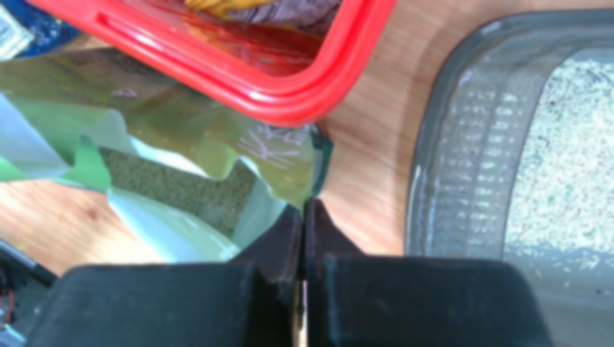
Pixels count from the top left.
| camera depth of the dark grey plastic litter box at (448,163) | 244 mm |
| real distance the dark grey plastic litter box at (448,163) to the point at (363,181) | 102 mm |
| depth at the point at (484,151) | 239 mm |
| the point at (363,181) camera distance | 332 mm |
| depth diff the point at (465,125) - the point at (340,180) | -101 mm |
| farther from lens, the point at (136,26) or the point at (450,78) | the point at (450,78) |
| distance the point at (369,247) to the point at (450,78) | 189 mm |
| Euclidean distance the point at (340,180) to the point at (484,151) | 139 mm |
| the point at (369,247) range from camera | 346 mm |
